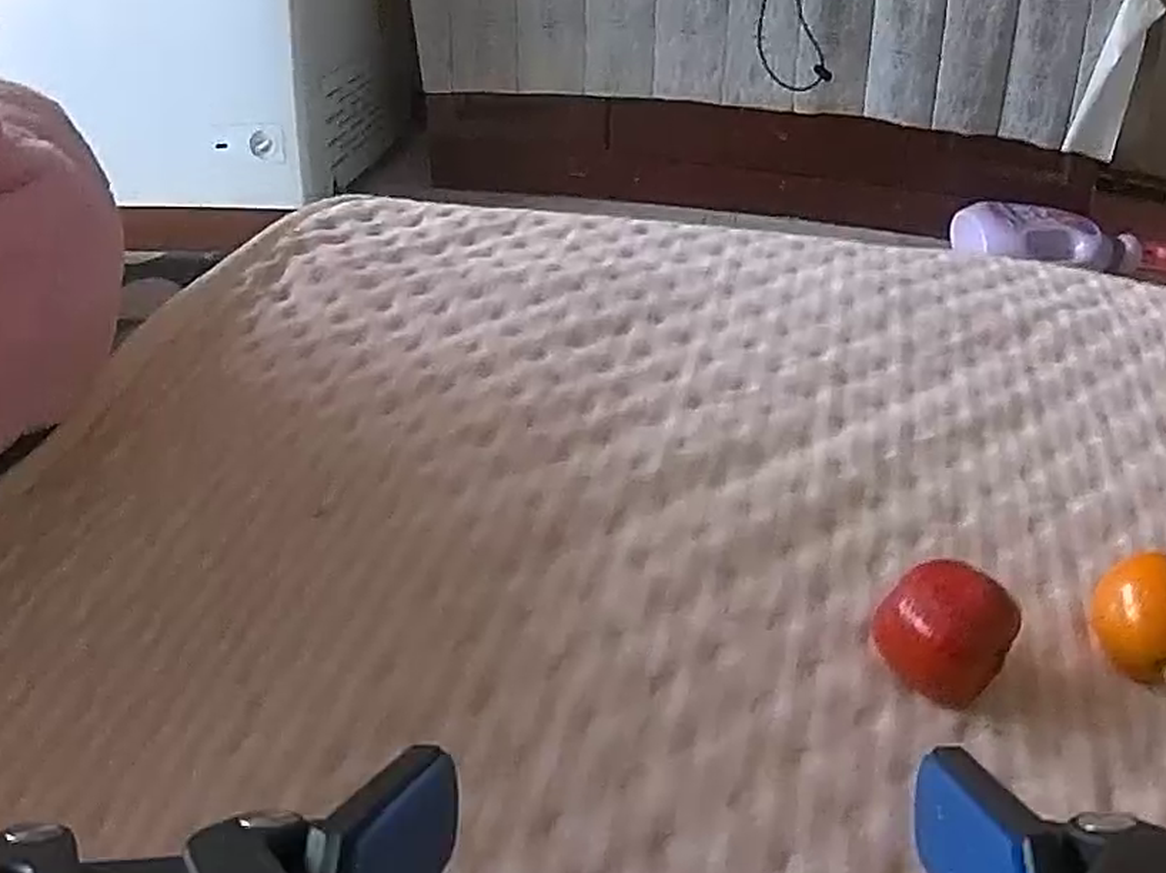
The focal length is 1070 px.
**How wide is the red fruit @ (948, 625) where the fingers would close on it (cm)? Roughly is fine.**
Approx. 3 centimetres

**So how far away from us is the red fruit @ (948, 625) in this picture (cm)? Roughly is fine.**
Approx. 25 centimetres

